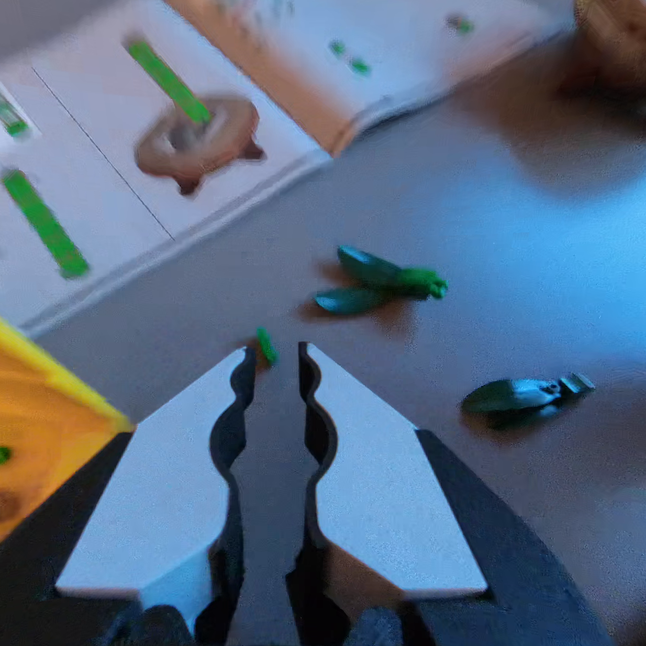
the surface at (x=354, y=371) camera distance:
7.6 inches
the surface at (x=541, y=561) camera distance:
2.6 inches
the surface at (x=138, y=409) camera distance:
6.7 inches
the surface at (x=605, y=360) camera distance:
8.2 inches
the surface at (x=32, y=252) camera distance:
8.0 inches
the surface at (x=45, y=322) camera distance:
7.3 inches
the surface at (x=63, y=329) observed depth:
7.3 inches
